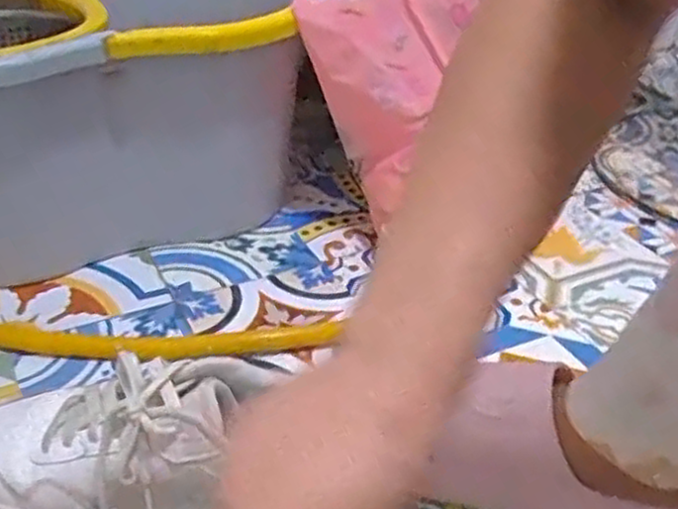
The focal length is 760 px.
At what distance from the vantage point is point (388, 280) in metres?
0.308

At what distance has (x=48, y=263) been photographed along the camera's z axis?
30.28 inches

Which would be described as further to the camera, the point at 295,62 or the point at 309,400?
the point at 295,62

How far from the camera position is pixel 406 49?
710mm

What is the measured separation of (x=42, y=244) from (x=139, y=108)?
19.1 centimetres

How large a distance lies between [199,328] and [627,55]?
425mm

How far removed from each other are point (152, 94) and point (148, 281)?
0.172 meters

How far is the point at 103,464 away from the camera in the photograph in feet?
1.474

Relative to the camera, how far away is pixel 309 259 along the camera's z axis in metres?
0.742

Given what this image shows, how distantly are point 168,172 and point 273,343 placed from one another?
9.14 inches

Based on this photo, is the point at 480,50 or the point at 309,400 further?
the point at 480,50

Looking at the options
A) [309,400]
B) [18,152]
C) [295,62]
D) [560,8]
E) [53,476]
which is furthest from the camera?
[295,62]

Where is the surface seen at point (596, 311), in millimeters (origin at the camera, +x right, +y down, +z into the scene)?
(222, 50, 697)

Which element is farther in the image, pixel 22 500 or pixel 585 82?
pixel 22 500

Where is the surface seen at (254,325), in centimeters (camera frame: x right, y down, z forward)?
(-7.4, 6.2, 65.9)

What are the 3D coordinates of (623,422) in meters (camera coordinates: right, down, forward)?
(0.129, 0.077, 0.368)

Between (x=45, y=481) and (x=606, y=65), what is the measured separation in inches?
15.06

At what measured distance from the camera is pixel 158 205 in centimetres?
78.0

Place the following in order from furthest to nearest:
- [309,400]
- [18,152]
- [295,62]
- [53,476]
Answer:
[295,62], [18,152], [53,476], [309,400]

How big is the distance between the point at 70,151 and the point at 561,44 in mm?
472

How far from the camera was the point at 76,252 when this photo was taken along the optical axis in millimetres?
775

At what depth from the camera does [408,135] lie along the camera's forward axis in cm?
67.1

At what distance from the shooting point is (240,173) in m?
0.807
